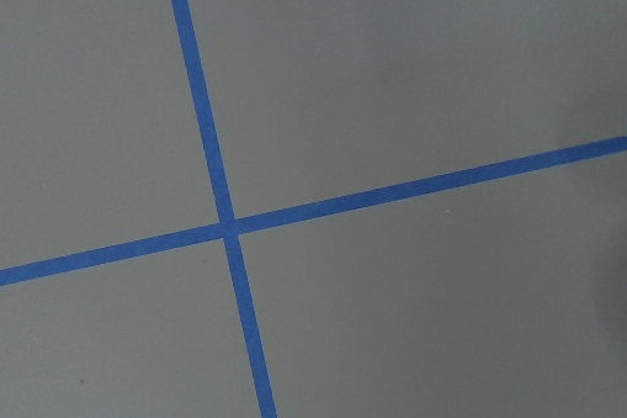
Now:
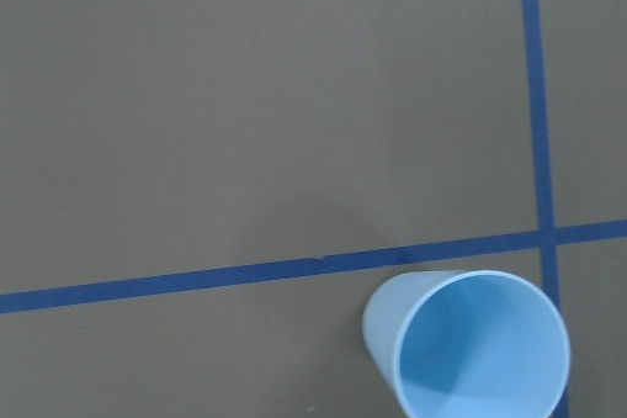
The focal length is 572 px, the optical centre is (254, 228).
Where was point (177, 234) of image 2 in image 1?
[511, 129]
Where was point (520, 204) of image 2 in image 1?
out of view
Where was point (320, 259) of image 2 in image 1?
[624, 138]
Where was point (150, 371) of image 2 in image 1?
[499, 242]
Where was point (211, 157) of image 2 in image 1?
[531, 63]
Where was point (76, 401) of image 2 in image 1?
[444, 270]
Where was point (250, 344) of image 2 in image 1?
[575, 213]
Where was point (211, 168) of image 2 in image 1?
[532, 72]
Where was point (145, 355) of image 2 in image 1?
[494, 229]
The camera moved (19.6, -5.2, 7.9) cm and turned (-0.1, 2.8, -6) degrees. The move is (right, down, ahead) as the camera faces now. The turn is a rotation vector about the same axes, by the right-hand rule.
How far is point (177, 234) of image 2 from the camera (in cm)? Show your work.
Match in image 1: (511, 129)
Lens distortion: small
Without the rotation = (511, 129) rotated by (0.1, -2.8, 6) degrees = (487, 155)
Disparity in x = 487 − 177 = 310 px
Pixels from centre = 487 − 254 = 233 px
Depth = (focal length × move right − pixels from centre × move ahead) / disparity = (572 × 19.6 − 233 × 7.9) / 310 = (11211.2 − 1840.7) / 310 = 9370.5 / 310 = 30.2 cm
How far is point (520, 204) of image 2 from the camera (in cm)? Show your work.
Match in image 1: out of view, so can't triangulate
Depth by eye ≈ 32.2 cm
